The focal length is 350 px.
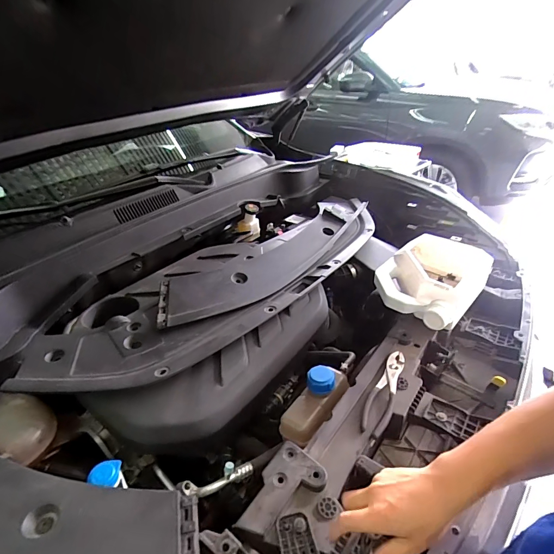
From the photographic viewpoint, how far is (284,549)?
18.07 inches

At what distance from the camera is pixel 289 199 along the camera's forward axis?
141.1 cm

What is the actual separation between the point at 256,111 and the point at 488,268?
104.8 cm

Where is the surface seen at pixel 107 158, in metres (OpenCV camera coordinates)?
(-1.003, -0.701, 2.082)

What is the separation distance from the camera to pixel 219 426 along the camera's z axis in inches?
26.79

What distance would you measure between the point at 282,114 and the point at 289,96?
12.3 centimetres

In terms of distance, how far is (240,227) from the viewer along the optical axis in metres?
1.31

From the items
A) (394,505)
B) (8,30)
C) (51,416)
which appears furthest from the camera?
(8,30)

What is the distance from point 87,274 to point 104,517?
63.0cm

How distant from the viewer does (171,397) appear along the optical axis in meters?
0.66

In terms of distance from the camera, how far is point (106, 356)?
702mm

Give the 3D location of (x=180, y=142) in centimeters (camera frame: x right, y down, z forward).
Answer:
(-47.4, -66.0, 172.4)

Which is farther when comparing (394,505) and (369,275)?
(369,275)

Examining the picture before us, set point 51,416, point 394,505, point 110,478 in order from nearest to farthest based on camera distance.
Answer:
1. point 394,505
2. point 110,478
3. point 51,416

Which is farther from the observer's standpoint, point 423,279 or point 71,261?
point 71,261

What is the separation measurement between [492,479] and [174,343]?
56.5cm

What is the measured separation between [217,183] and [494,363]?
3.317 feet

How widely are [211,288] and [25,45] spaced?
2.228ft

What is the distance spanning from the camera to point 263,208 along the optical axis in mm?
1321

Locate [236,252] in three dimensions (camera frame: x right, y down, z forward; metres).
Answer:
(-0.120, -0.072, 1.042)

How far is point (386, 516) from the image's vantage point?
0.39 metres

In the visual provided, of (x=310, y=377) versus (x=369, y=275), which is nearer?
(x=310, y=377)

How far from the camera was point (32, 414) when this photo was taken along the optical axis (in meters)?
0.65
